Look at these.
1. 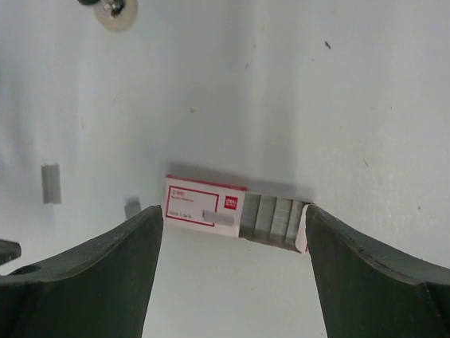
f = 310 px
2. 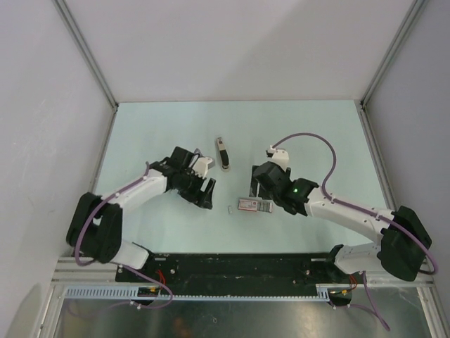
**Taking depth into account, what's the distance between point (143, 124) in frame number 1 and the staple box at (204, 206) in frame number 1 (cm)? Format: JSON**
{"result_cm": 8.8}

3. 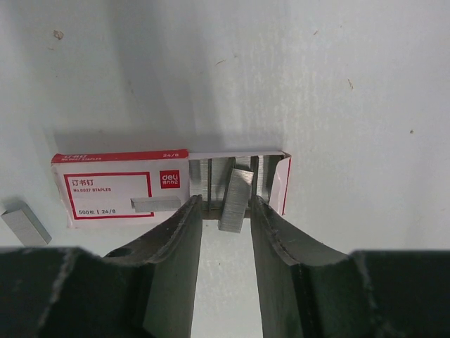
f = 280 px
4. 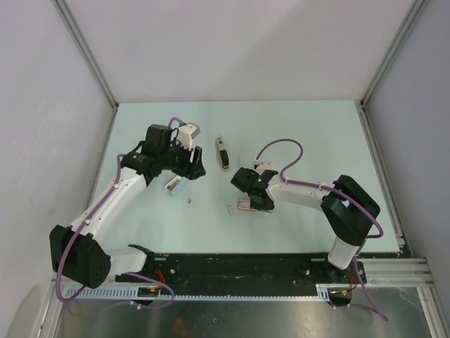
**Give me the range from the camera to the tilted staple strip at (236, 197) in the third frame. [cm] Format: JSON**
{"result_cm": 15.4}

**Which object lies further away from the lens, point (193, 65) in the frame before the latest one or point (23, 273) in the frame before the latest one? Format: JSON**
{"result": "point (193, 65) in the frame before the latest one"}

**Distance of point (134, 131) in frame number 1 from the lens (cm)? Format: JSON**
{"result_cm": 27.1}

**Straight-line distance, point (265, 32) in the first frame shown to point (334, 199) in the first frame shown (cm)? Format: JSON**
{"result_cm": 13.9}

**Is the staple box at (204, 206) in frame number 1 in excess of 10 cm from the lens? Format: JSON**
{"result": true}

